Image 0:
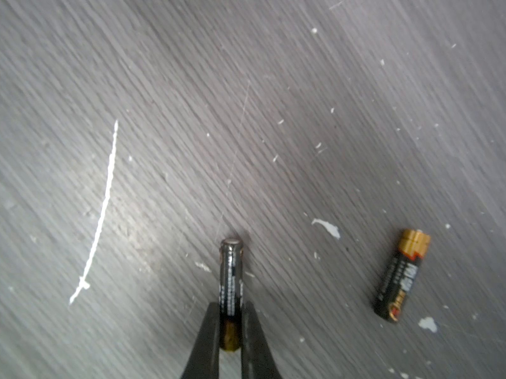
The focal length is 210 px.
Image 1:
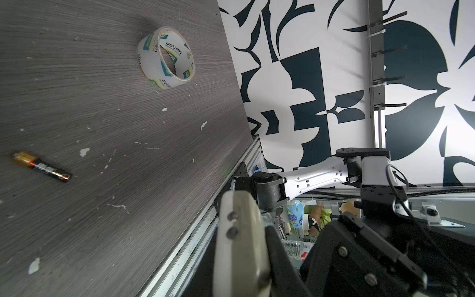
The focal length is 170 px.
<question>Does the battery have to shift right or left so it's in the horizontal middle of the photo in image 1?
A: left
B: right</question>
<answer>B</answer>
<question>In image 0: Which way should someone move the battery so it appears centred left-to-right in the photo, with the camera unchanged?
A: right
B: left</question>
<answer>B</answer>
